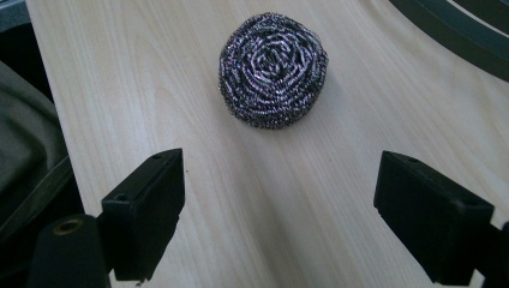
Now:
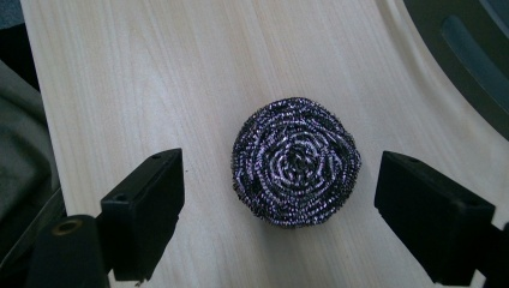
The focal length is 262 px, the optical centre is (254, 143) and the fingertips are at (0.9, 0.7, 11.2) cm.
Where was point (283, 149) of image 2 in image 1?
[261, 49]
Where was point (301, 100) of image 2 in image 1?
[273, 14]
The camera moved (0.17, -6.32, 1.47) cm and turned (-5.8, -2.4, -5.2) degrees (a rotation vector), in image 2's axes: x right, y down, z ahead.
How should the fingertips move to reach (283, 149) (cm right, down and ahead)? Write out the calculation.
Match in image 1: (261, 49)
Lens distortion: small
Without the rotation = (261, 49) rotated by (5.8, 2.4, 5.2) degrees = (283, 19)
Shift in y = 19 - 149 = -130 px
Pixels from centre = 19 - 143 = -124 px
Depth = (focal length * move down - pixels from centre * move ahead) / shift = (262 * (-6.32) - (-124) * 1.47) / (-130) = (-1655.84 - (-182.28)) / (-130) = -1473.56 / (-130) = 11.3 cm
Right of the camera = (x - centre x) * depth / focal length = (283 - 254) * 11.3 / 262 = 1.3 cm
Down from the camera = (y - centre y) * depth / focal length = (149 - 143) * 11.3 / 262 = 0.3 cm
Offset = (right, down, depth) - fingertips = (1.3, 0.3, 11.3) - (0.9, 0.7, 11.2) = (0.4, -0.4, 0.1) cm
Would the fingertips close on that exact spot? yes
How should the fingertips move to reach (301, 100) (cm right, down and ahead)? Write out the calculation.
Match in image 1: (273, 14)
Lens distortion: small
Without the rotation = (273, 14) rotated by (5.8, 2.4, 5.2) degrees = (299, -19)
Shift in y = -19 - 100 = -119 px
Pixels from centre = -19 - 143 = -162 px
Depth = (focal length * move down - pixels from centre * move ahead) / shift = (262 * (-6.32) - (-162) * 1.47) / (-119) = (-1655.84 - (-238.14)) / (-119) = -1417.7 / (-119) = 11.9 cm
Right of the camera = (x - centre x) * depth / focal length = (301 - 254) * 11.9 / 262 = 2.1 cm
Down from the camera = (y - centre y) * depth / focal length = (100 - 143) * 11.9 / 262 = -2.0 cm
Offset = (right, down, depth) - fingertips = (2.1, -2.0, 11.9) - (0.9, 0.7, 11.2) = (1.2, -2.7, 0.7) cm
Would the fingertips close on that exact spot? no
